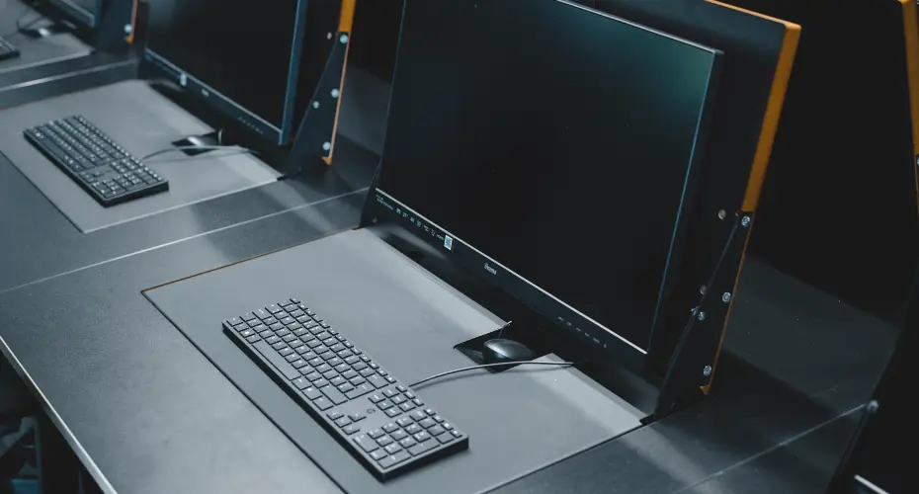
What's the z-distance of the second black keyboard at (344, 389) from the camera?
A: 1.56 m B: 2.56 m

B

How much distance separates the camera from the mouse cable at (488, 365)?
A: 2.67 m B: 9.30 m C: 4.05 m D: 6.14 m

A

